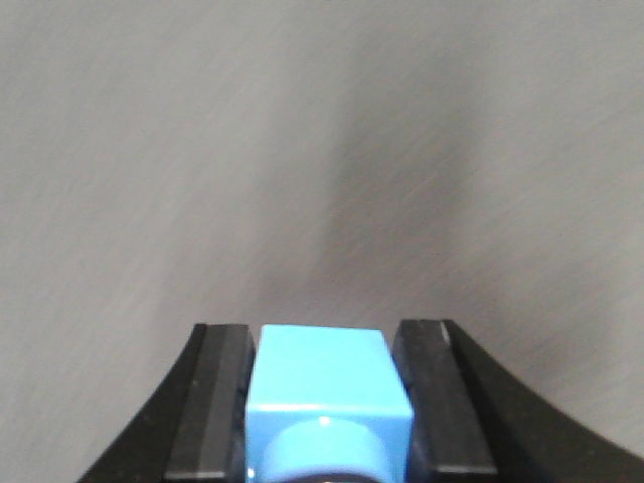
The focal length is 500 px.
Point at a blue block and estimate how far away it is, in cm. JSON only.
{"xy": [326, 375], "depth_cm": 9.3}
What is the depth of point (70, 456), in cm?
19.4
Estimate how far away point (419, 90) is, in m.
0.21
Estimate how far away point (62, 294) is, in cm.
20.3
